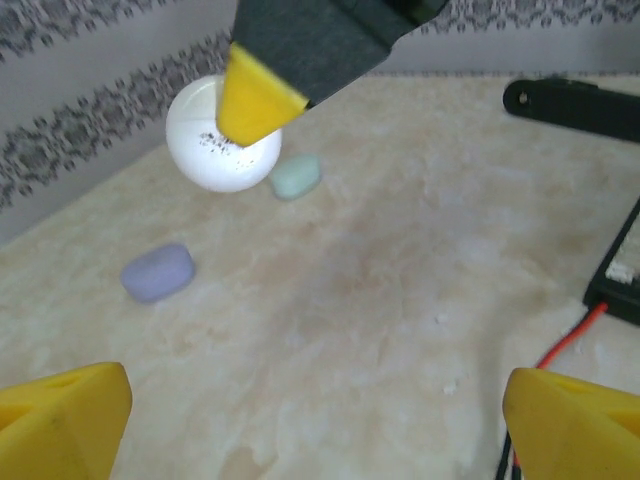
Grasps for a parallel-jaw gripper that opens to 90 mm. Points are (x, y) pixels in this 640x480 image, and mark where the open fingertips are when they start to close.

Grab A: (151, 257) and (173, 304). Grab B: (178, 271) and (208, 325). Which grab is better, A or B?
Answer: A

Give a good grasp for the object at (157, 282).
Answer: [[120, 305], [199, 252]]

